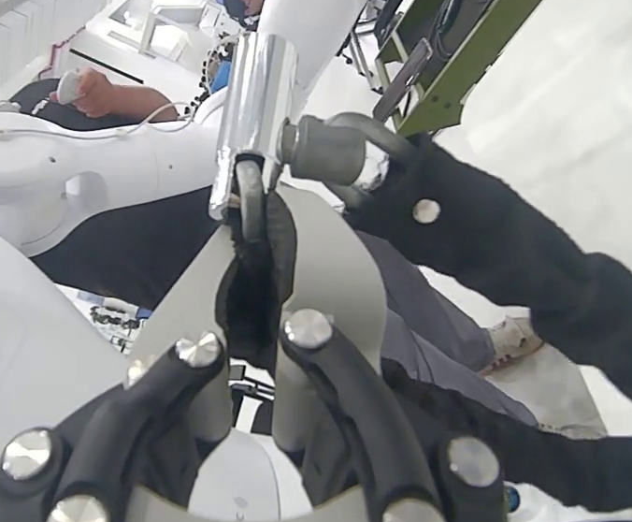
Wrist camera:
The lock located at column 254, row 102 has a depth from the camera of 5 in.
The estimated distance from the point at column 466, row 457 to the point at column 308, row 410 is 1 in.
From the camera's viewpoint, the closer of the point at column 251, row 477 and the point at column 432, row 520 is the point at column 432, row 520.
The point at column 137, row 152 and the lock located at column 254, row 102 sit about 15 in from each other.
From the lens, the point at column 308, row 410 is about 3 in away.
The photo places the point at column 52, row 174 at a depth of 16 in.
